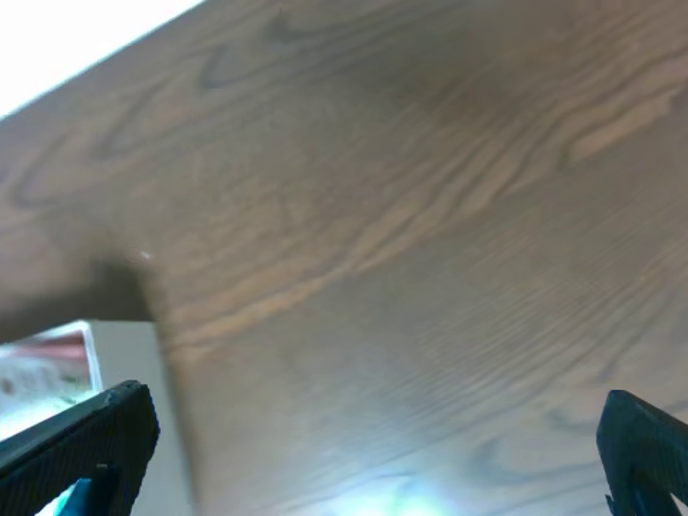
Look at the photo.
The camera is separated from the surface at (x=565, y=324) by 39.0 centimeters.
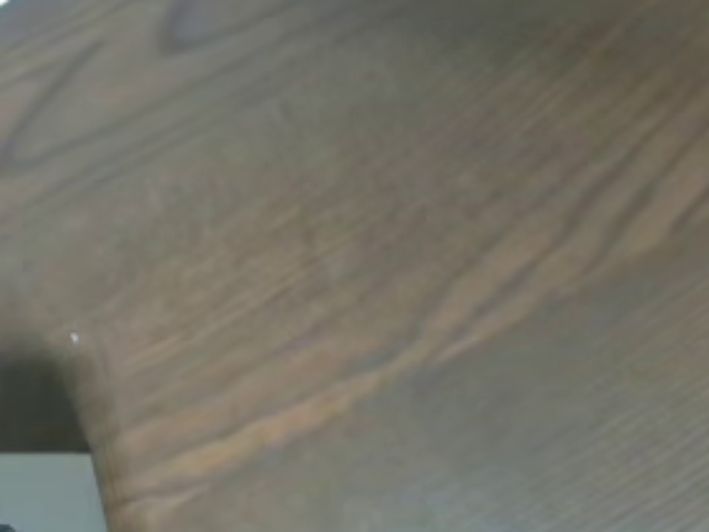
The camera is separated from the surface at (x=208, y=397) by 46.4 centimeters.
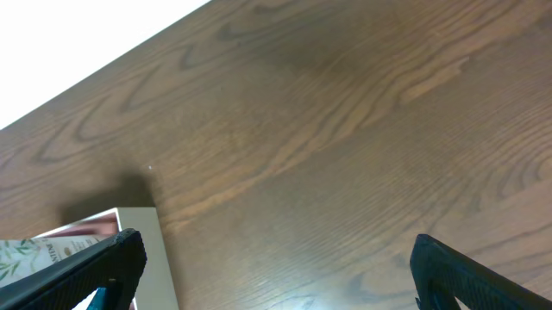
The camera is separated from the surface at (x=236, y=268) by 42.3 centimeters.
